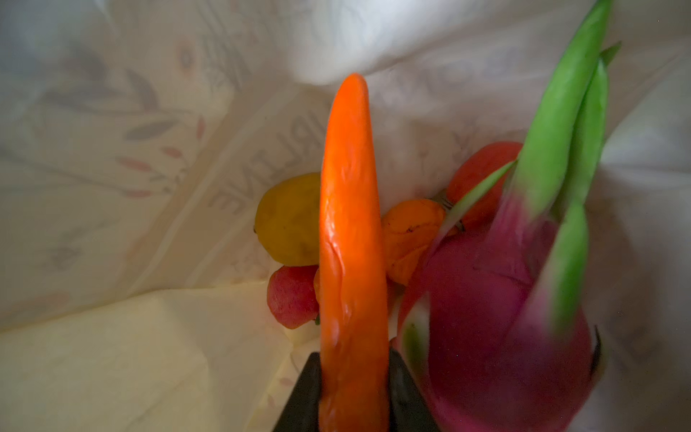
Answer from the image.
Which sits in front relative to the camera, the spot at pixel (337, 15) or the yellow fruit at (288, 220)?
The spot at pixel (337, 15), it seems.

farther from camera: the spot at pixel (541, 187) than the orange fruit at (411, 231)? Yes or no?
no

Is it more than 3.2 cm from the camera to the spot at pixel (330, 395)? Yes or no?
yes

